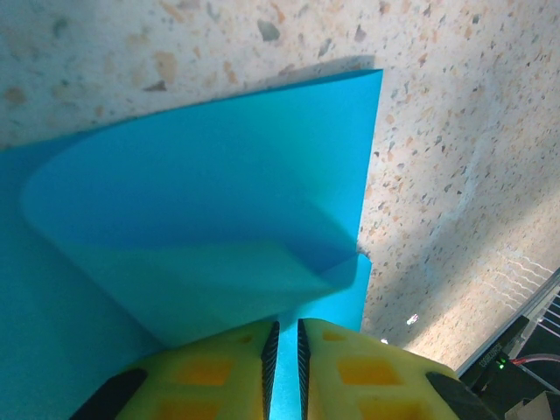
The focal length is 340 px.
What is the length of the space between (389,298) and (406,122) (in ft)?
0.249

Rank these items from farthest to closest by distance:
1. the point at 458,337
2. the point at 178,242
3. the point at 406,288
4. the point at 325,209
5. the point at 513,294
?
the point at 513,294, the point at 458,337, the point at 406,288, the point at 325,209, the point at 178,242

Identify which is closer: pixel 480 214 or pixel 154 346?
pixel 154 346

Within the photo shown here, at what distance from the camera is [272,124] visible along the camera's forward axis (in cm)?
6.0

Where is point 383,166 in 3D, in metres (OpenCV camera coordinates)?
(0.027, -0.011, 0.090)

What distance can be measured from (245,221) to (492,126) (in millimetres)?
103

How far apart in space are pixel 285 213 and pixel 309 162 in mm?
12

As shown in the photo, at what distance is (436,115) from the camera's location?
94mm

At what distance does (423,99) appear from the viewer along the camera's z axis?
88mm

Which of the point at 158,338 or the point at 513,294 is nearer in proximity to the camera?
the point at 158,338

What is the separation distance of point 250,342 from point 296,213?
30mm

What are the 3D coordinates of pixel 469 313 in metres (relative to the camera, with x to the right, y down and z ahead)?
(0.135, 0.074, 0.240)

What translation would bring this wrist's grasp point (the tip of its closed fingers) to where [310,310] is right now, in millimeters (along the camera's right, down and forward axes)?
(7, -6, 4)

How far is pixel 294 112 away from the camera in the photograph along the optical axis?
6.2 cm

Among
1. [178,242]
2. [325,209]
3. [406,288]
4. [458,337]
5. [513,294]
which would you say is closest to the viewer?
[178,242]

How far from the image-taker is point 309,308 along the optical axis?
0.317 ft

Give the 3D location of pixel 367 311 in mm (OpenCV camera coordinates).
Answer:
(33, 38, 127)

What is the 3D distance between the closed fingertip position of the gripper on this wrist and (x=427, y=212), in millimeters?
66

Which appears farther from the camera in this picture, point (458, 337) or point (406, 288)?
point (458, 337)

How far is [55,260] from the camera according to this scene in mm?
48

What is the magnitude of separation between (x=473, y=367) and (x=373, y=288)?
0.342m

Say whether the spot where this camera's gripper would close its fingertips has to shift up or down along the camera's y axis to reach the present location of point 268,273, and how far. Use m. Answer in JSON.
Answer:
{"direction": "up", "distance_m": 0.020}

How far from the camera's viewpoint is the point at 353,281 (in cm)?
10.6

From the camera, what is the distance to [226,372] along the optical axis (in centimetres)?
6.4

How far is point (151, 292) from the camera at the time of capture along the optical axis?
61mm

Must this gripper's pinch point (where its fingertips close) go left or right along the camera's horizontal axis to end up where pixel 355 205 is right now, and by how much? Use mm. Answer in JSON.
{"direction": "right", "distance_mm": 18}

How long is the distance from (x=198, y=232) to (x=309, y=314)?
0.051m
